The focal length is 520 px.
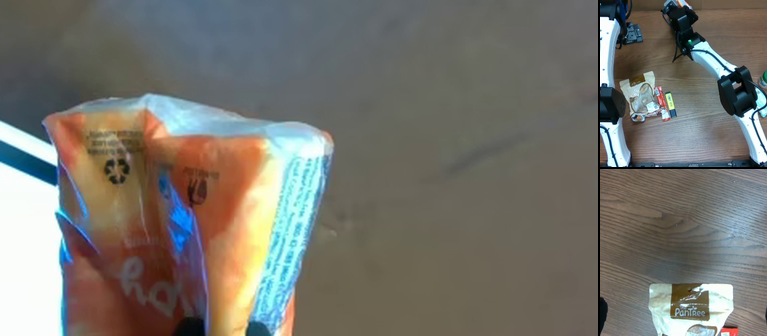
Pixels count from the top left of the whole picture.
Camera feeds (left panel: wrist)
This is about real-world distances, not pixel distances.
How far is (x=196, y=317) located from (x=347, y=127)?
0.136m

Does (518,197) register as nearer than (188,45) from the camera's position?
No

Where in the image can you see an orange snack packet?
[146,232]

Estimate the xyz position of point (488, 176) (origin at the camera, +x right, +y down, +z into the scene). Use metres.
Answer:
(0.076, 0.003, 0.223)

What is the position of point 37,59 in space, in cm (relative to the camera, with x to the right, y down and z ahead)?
(-11.1, -4.6, 20.7)

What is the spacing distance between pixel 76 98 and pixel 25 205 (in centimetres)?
7.4

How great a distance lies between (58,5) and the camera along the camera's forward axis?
0.191 m

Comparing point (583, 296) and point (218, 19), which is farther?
point (583, 296)

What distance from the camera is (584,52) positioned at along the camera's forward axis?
187mm

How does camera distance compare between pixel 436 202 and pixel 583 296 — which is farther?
pixel 583 296

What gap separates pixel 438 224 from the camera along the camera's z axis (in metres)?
0.243

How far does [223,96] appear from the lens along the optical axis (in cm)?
21.2

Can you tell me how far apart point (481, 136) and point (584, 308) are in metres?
0.115

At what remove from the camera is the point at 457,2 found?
0.180 metres

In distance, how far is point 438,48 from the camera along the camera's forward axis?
0.191 metres

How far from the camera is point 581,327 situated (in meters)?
0.275

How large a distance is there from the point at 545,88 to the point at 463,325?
0.140 m

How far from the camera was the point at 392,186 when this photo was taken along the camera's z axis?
9.12 inches
